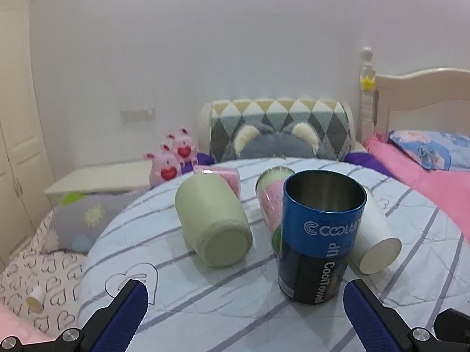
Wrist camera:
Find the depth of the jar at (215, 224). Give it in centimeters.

25

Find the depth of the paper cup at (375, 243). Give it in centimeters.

21

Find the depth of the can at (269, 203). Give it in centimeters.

30

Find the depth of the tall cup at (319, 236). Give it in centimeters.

17

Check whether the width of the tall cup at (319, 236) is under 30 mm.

No

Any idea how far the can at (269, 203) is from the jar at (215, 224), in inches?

3

